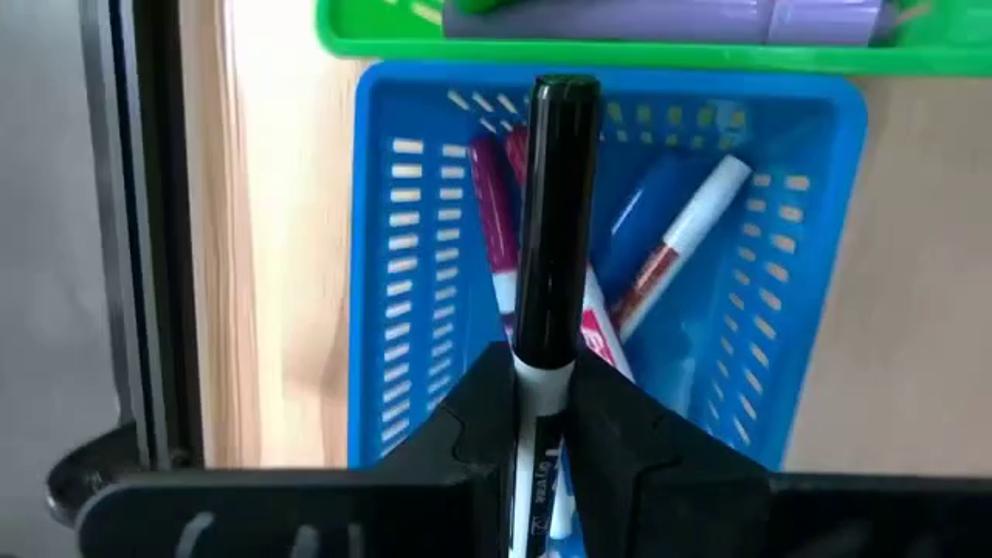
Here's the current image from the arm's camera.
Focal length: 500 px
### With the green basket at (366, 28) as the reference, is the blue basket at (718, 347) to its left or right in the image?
Right

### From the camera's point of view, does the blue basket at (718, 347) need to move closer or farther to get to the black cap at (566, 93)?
Closer

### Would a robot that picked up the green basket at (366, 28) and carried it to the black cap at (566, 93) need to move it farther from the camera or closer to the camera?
Closer

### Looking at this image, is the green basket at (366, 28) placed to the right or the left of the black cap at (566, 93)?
Left

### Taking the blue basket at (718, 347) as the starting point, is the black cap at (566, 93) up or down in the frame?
Up

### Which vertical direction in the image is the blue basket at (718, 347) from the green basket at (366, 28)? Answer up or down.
Down

